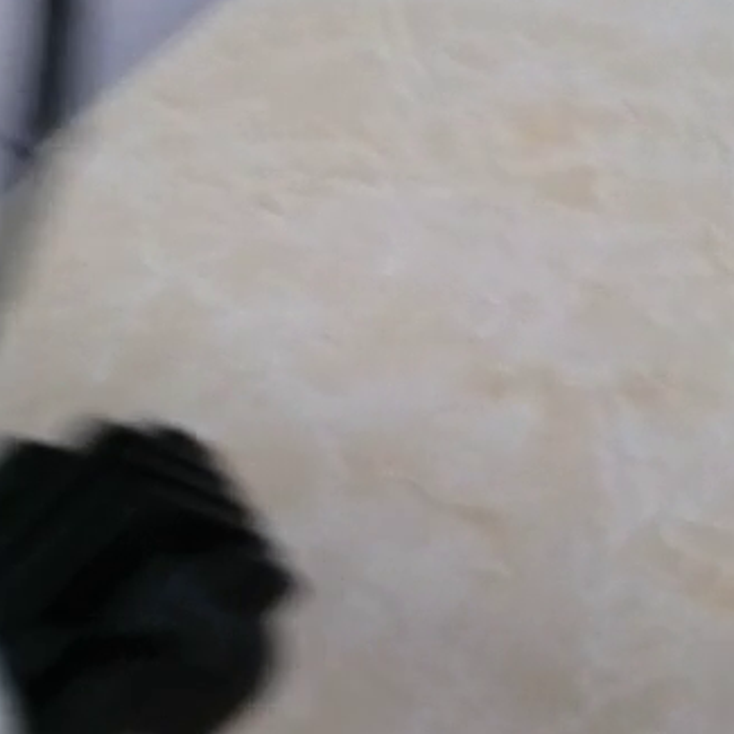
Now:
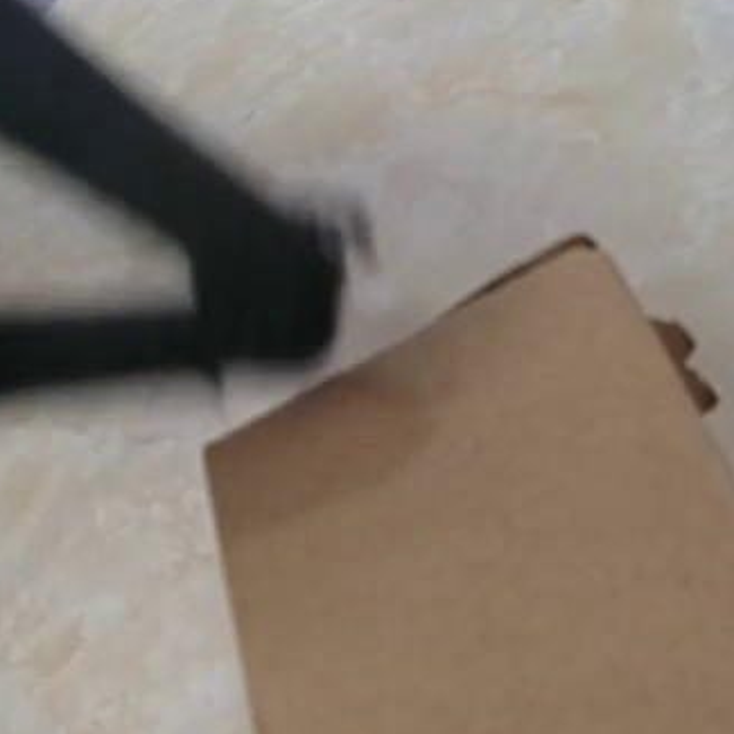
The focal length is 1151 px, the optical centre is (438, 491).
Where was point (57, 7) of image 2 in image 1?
out of view
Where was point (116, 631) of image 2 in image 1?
out of view
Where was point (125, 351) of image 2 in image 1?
out of view
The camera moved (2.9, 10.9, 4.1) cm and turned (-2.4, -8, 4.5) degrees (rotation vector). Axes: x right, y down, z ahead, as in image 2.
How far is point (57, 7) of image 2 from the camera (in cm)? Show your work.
Match in image 1: out of view, so can't triangulate
Estimated depth ≈ 60.0 cm
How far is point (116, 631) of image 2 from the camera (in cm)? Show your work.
Match in image 1: out of view, so can't triangulate
Estimated depth ≈ 30.1 cm
